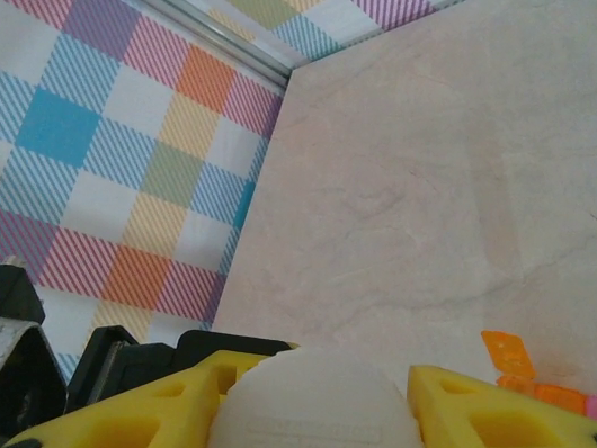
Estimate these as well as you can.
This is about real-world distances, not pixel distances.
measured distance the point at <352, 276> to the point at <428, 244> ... 10.3 cm.
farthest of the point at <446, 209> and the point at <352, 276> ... The point at <352, 276>.
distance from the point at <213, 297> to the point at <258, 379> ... 72.9 cm.
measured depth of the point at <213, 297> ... 78.8 cm.
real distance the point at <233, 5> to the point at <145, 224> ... 37.0 cm.
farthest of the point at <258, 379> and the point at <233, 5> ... The point at <233, 5>.
